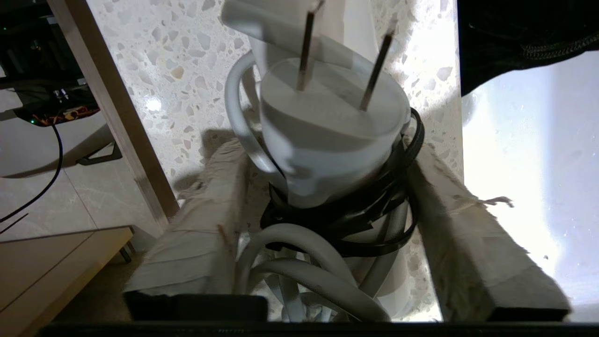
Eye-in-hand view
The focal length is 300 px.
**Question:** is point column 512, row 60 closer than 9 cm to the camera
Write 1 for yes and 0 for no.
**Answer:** 0

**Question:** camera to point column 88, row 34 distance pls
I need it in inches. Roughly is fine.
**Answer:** about 18 in

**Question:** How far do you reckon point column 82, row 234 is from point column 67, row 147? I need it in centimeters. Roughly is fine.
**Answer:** about 38 cm

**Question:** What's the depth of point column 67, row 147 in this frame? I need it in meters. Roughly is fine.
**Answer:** about 0.68 m

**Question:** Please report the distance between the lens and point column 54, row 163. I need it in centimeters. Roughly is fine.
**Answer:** about 70 cm

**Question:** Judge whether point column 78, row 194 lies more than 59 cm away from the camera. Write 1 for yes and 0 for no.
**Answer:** 1

